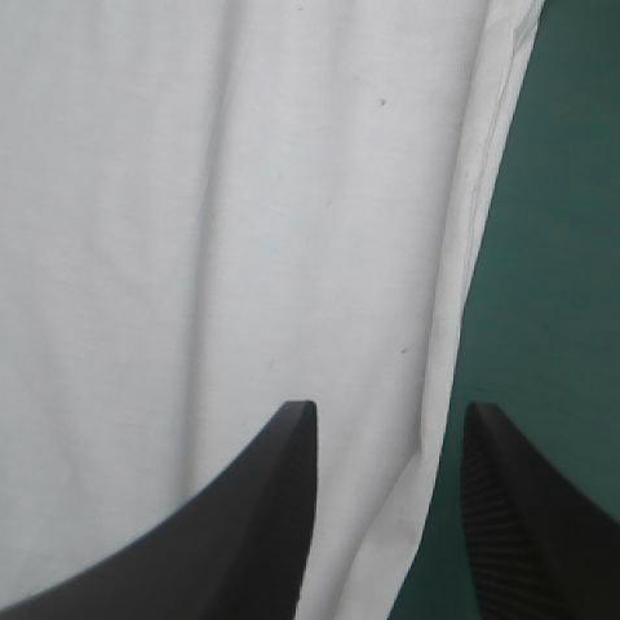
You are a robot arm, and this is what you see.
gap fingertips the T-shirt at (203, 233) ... 17.9 cm
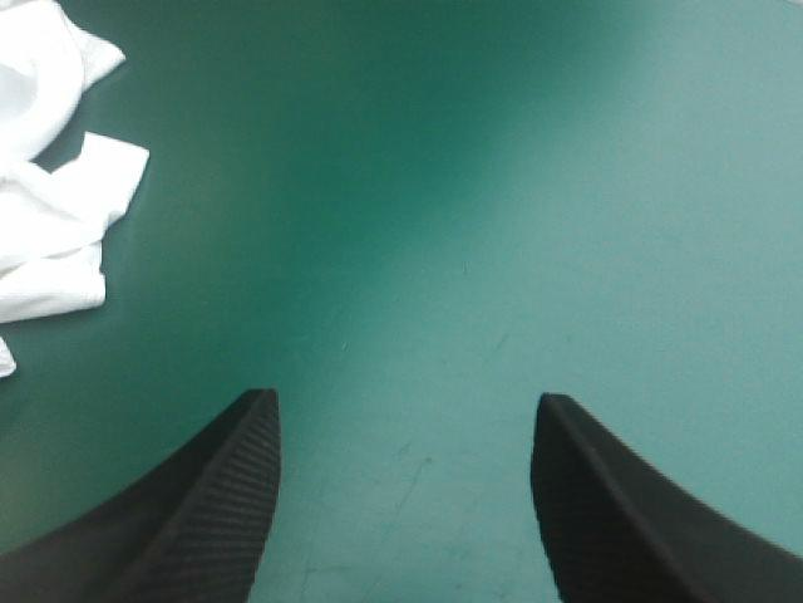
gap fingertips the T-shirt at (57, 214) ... 32.7 cm
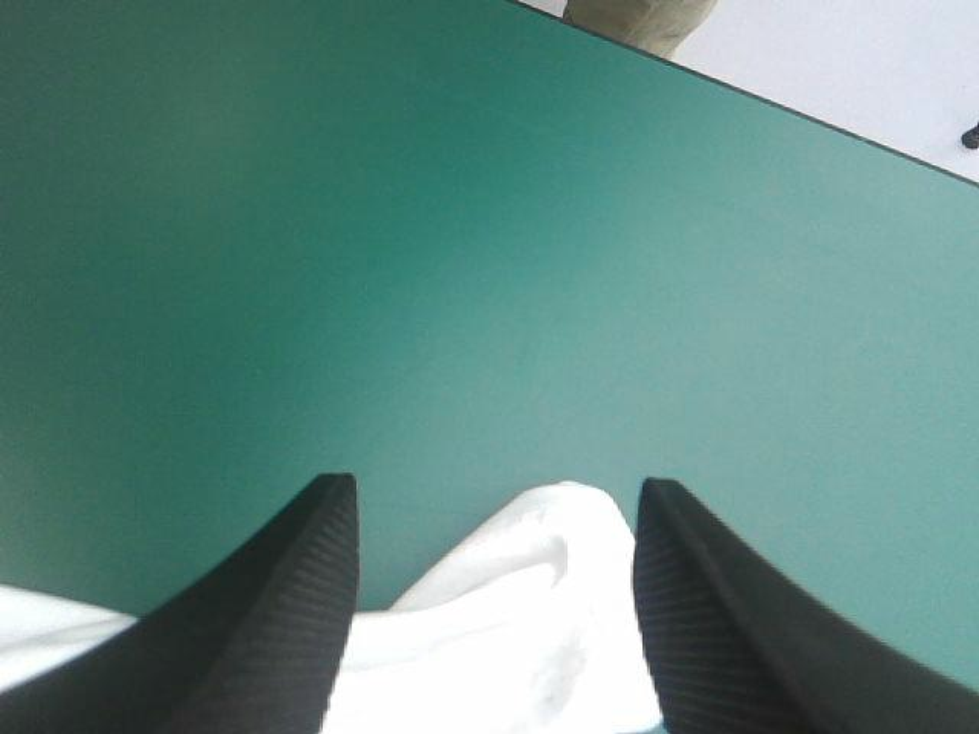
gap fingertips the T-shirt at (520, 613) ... 16.3 cm
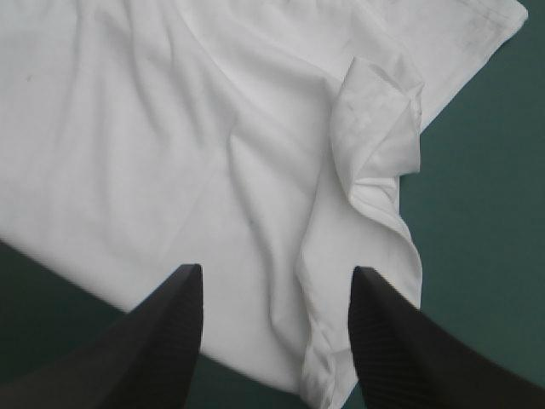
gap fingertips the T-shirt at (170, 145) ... 20.2 cm
